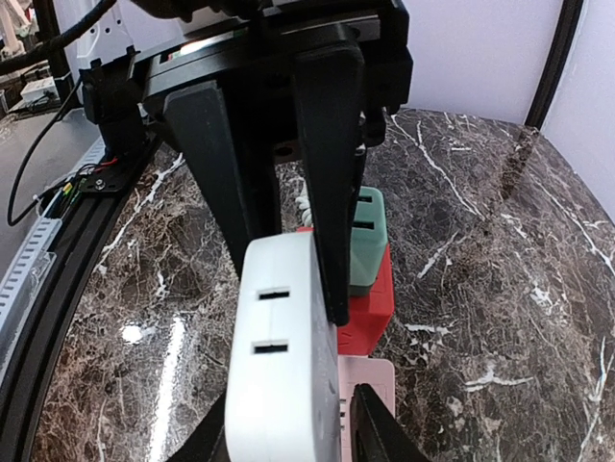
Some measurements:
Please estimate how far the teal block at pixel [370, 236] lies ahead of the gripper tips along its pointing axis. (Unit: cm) ~7 centimetres
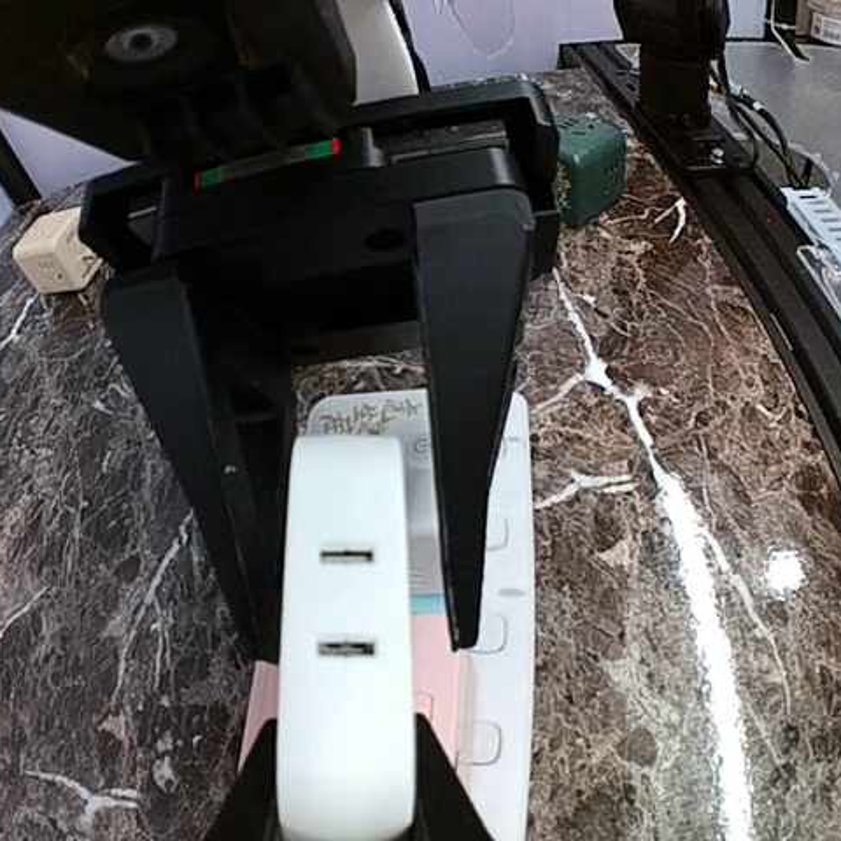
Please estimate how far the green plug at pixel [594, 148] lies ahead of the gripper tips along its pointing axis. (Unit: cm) ~31 centimetres
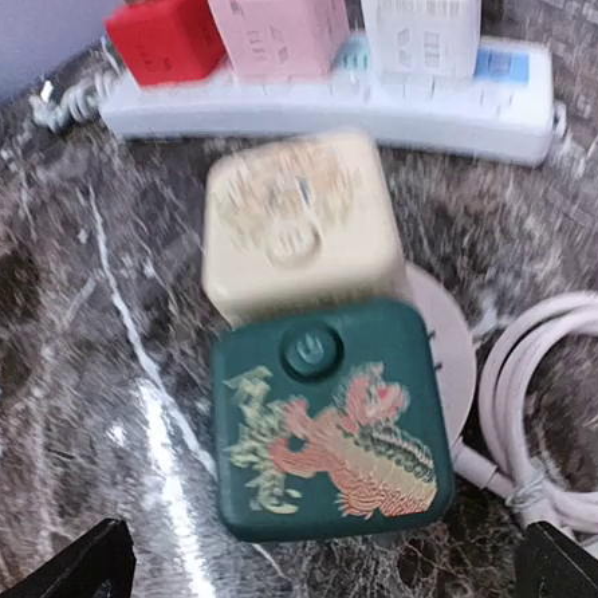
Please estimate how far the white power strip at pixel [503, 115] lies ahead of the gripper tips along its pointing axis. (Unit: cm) ~17 centimetres
